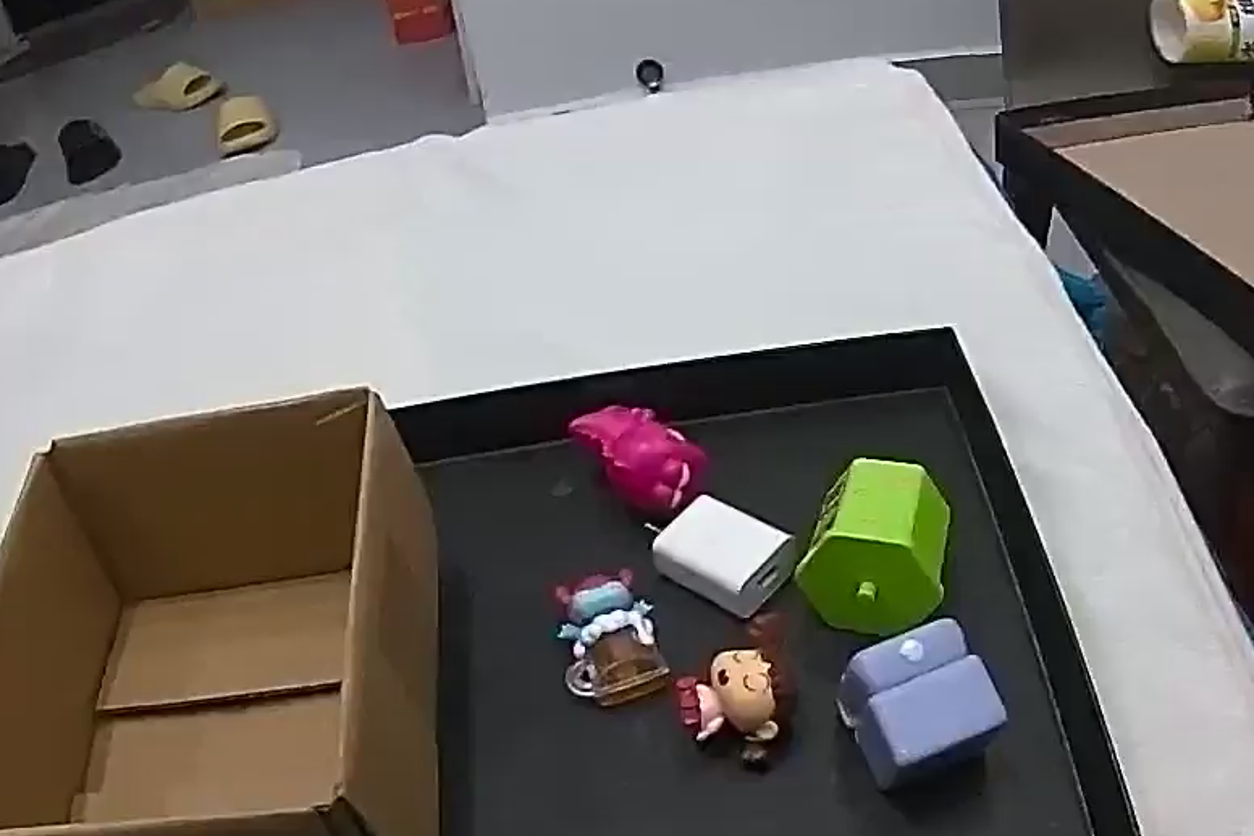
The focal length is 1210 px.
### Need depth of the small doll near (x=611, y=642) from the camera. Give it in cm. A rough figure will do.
46 centimetres

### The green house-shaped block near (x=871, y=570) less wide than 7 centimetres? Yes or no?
yes

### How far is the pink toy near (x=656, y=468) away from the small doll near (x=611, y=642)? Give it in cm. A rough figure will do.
9 centimetres

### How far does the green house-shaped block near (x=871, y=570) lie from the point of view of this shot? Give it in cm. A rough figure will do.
44 centimetres

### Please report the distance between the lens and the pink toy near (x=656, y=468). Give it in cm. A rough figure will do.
50 centimetres

